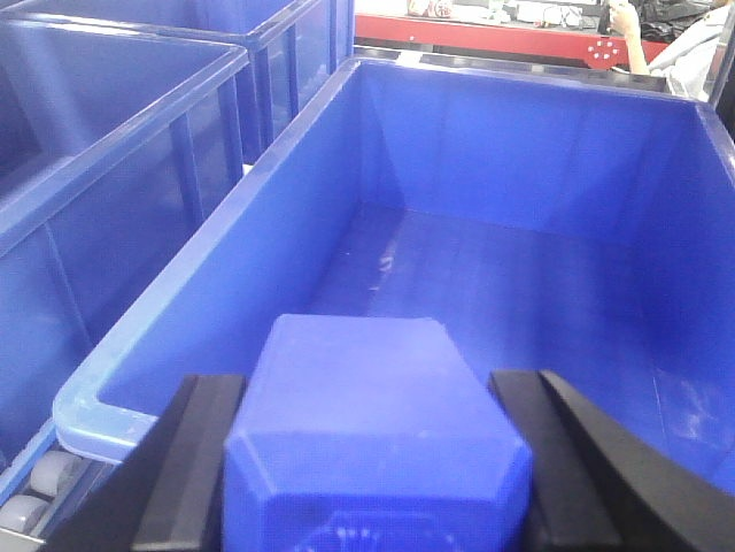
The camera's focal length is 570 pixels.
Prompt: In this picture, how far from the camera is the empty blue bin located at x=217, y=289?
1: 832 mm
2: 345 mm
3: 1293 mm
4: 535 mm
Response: 2

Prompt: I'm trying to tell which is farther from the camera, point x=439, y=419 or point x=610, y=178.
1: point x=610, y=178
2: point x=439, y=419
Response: 1

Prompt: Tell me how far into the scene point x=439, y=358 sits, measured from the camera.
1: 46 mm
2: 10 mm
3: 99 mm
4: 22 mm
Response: 3

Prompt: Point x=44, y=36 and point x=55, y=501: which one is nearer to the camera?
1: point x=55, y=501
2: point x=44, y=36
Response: 1

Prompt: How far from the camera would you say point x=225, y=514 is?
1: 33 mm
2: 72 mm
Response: 2

